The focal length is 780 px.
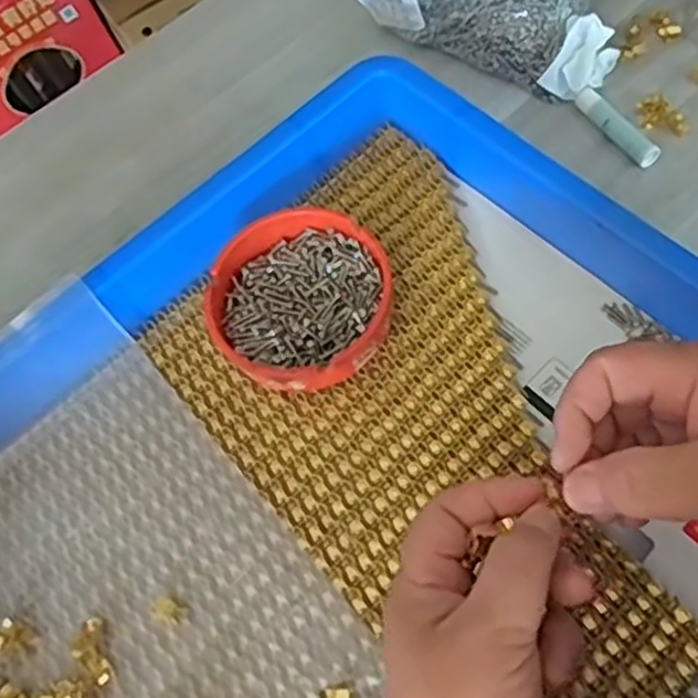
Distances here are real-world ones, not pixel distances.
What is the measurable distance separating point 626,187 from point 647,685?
29.2 centimetres

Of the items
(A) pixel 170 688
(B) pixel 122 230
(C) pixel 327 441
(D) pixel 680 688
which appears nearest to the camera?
(D) pixel 680 688

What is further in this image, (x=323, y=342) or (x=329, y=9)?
(x=329, y=9)

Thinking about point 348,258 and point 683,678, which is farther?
point 348,258

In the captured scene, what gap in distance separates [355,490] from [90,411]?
0.504 feet

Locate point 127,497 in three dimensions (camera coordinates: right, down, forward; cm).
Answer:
(-11.1, 7.4, 42.3)

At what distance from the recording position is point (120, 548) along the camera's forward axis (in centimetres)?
41.2

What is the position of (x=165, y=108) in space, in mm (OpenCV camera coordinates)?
(-127, -169, 547)

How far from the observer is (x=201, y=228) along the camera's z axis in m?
0.462

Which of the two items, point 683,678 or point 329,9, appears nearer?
point 683,678

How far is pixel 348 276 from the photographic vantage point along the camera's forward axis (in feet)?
1.422

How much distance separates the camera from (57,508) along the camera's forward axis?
426mm

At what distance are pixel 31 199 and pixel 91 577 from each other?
27.9cm

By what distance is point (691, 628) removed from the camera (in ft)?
1.139

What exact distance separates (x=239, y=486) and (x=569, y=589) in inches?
7.33

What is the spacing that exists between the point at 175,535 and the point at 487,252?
22.4 cm

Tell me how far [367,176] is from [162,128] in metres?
0.161

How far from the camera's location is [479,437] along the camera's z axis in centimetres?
40.2

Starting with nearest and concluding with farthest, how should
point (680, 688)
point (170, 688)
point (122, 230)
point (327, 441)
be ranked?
point (680, 688), point (170, 688), point (327, 441), point (122, 230)

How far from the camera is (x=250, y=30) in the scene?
21.68 inches

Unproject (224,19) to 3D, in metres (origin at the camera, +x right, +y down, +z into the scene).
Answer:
(-0.088, -0.235, 0.548)

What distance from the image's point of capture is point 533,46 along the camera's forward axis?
0.499 meters

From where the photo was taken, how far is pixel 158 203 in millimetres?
529
